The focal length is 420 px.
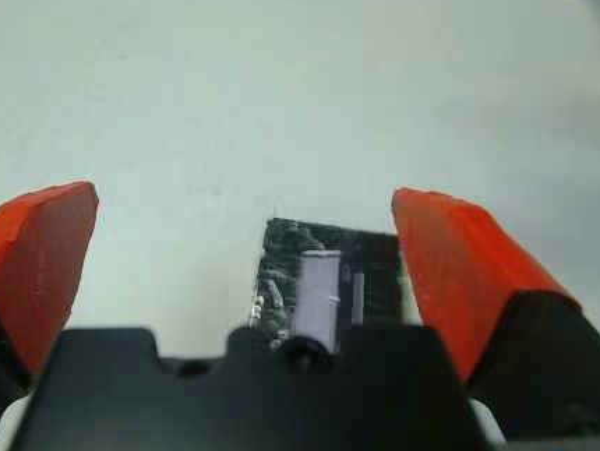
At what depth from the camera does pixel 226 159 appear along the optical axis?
0.788 ft

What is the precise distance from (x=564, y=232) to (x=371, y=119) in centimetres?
13.3

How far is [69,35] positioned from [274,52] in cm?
14.0

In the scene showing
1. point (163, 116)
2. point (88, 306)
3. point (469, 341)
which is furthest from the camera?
point (163, 116)

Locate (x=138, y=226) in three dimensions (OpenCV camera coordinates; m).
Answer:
(-0.079, 0.001, 0.199)

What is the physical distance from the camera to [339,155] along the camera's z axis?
266 mm

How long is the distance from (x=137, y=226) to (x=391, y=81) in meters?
0.22

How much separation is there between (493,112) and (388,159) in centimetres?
10.5

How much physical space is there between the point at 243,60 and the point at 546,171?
0.707 feet

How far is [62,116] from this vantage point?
0.22 metres

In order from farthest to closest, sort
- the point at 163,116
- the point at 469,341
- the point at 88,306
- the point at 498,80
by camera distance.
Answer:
the point at 498,80, the point at 163,116, the point at 88,306, the point at 469,341

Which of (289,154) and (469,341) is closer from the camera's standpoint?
(469,341)

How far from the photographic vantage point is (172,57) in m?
0.28

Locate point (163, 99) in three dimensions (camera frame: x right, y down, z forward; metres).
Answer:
(-0.084, -0.078, 0.253)

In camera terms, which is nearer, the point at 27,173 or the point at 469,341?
the point at 469,341

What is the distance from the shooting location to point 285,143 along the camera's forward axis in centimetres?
26.0

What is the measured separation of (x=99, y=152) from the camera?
0.22 meters

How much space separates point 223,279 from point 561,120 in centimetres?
28.2

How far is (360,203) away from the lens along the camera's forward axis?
247 millimetres

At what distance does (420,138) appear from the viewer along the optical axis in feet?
0.95

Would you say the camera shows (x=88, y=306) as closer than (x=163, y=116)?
Yes

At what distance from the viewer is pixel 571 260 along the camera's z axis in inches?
10.11

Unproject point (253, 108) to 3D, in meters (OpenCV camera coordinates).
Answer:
(-0.030, -0.076, 0.271)
